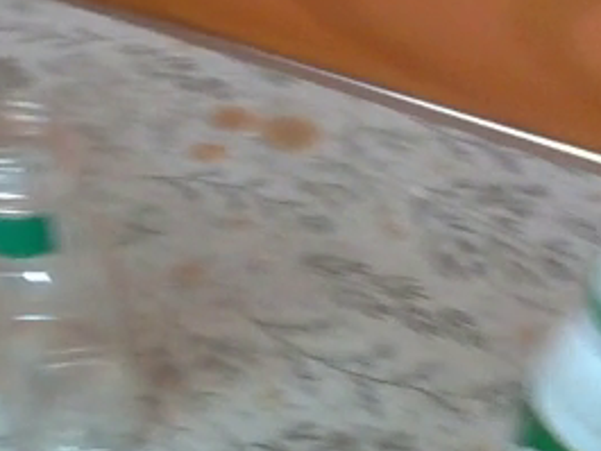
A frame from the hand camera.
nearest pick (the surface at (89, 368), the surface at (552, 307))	surface at (89, 368)
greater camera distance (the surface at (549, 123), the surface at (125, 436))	surface at (549, 123)
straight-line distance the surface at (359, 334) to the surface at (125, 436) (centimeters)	12.5
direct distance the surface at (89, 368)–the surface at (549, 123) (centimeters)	37.6
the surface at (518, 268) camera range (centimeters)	47.8
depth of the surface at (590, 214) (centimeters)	51.5
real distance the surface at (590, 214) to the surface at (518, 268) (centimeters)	6.9
